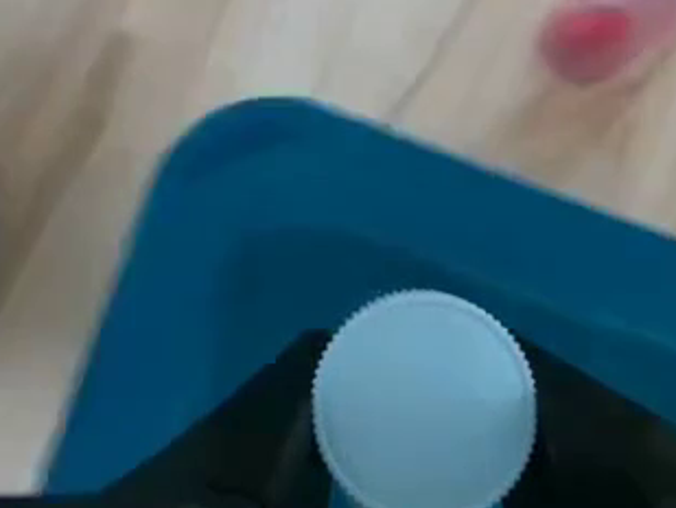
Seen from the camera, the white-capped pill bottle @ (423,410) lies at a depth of 8 cm.
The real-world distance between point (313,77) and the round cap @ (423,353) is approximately 11 cm.
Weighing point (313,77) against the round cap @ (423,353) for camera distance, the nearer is the round cap @ (423,353).
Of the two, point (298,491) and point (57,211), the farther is point (57,211).
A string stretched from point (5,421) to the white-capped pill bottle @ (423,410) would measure 12 cm.
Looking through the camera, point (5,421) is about 16 cm away.
